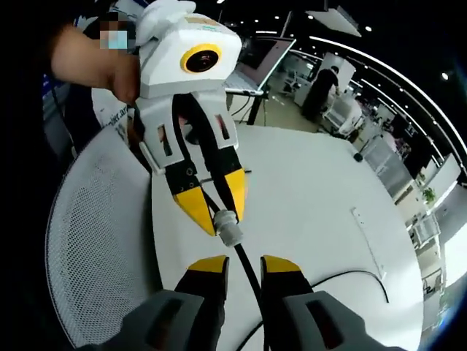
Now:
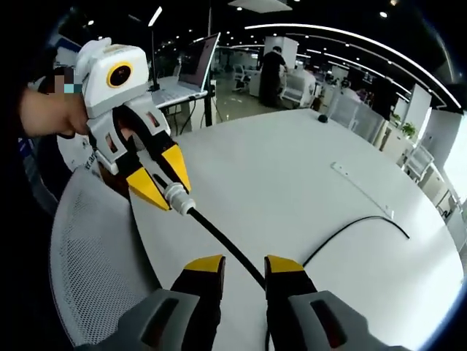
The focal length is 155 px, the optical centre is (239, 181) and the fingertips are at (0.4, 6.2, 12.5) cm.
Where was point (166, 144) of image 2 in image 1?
[232, 165]
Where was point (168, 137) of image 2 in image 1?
[235, 155]
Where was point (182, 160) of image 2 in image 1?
[243, 187]
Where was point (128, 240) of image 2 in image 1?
[138, 218]
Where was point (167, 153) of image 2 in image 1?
[230, 176]
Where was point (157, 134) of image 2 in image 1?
[224, 149]
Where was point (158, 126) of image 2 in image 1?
[227, 138]
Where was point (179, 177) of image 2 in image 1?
[235, 206]
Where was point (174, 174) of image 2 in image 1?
[231, 202]
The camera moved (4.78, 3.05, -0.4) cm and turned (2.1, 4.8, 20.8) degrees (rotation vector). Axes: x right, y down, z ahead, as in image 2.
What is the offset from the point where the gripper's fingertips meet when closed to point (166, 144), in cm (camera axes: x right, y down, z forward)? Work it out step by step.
Match in image 1: (232, 165)
Lens distortion: too large to triangulate
Estimated depth ~ 13.4 cm
Right of the camera ~ -7.0 cm
Down from the camera ~ -3.6 cm
From the fingertips = (right, down, depth) - fingertips = (-7.0, -3.6, 13.4) - (0.4, 6.2, 12.5) = (-7.4, -9.8, 0.9) cm
Between the fingers? no
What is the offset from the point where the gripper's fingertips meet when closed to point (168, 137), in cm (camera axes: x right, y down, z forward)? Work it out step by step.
Match in image 1: (235, 155)
Lens distortion: too large to triangulate
Estimated depth ~ 13.7 cm
Right of the camera ~ -7.1 cm
Down from the camera ~ -4.3 cm
From the fingertips = (right, down, depth) - fingertips = (-7.1, -4.3, 13.7) - (0.4, 6.2, 12.5) = (-7.5, -10.5, 1.2) cm
Between the fingers? no
